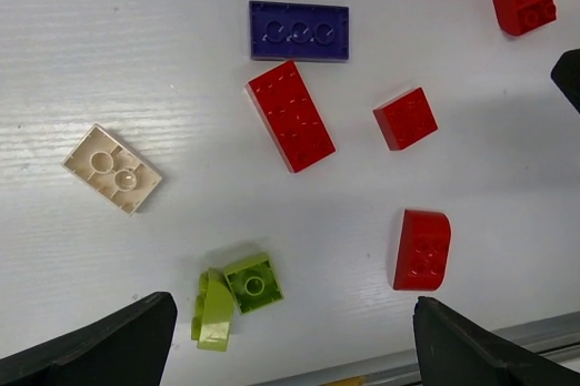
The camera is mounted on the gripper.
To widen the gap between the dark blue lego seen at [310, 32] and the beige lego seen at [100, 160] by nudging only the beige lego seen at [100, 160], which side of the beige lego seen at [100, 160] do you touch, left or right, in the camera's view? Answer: right
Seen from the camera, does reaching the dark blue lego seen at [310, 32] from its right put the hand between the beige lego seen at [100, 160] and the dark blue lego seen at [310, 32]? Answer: no
